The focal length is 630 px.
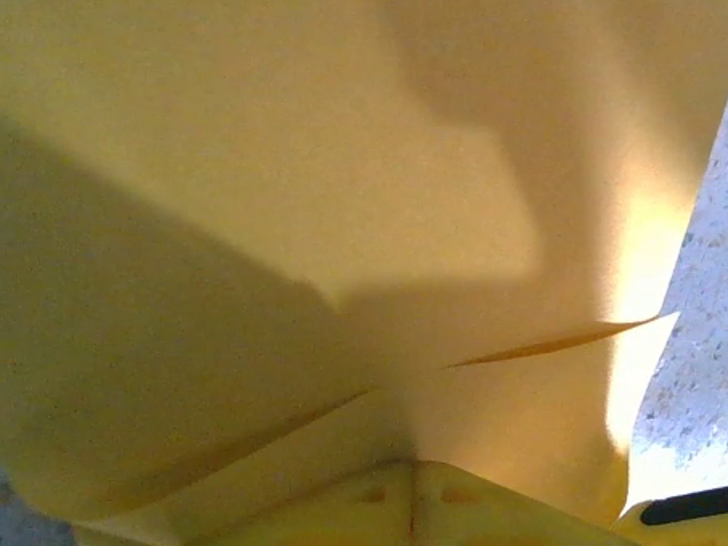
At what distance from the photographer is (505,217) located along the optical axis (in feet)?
0.279

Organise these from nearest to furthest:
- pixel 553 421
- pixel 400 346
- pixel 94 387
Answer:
pixel 94 387, pixel 400 346, pixel 553 421

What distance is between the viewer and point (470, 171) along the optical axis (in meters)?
0.079

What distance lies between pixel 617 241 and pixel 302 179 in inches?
2.38

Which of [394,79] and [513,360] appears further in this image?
[513,360]

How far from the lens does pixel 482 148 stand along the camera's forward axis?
7.9 cm

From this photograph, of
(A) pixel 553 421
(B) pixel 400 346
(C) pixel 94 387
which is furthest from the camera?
(A) pixel 553 421

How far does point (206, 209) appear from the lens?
6.2 centimetres

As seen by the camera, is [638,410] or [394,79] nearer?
[394,79]

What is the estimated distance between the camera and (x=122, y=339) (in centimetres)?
6.2

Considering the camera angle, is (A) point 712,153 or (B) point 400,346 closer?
(B) point 400,346

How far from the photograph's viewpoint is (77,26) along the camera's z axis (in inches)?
2.01

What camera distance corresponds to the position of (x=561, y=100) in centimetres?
8.3

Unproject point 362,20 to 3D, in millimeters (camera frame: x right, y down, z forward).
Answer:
(0, -26, 64)

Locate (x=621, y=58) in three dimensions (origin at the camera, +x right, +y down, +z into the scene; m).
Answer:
(0.037, -0.031, 0.087)

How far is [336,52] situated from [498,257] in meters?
0.038

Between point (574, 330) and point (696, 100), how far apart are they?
4.4 cm

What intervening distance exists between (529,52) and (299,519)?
6.3cm

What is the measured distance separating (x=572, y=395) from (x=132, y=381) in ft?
0.244

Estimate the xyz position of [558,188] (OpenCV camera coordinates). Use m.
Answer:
(0.028, -0.012, 0.089)

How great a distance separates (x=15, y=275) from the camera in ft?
0.180

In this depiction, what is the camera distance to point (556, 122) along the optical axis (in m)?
0.084

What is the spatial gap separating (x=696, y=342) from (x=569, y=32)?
8.5 cm
